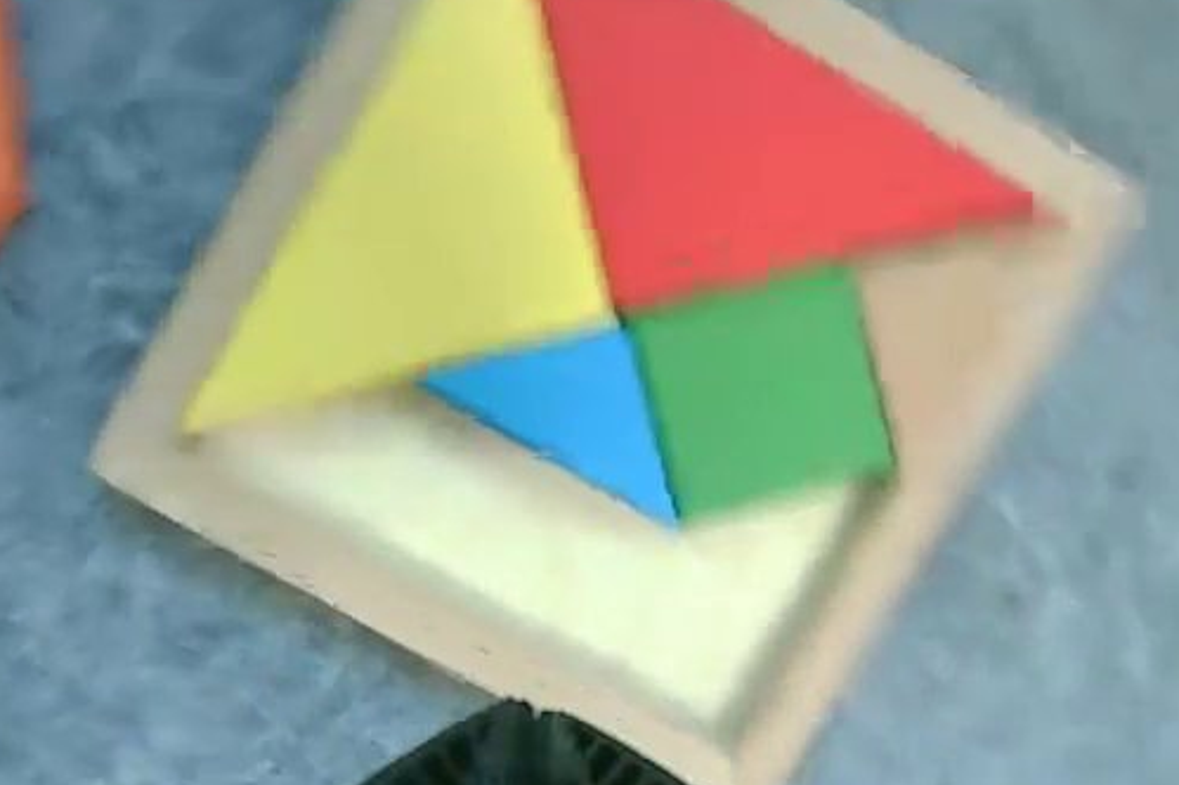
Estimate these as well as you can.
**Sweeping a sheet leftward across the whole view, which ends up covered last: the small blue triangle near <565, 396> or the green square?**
The small blue triangle

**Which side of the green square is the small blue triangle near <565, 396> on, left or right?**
Left

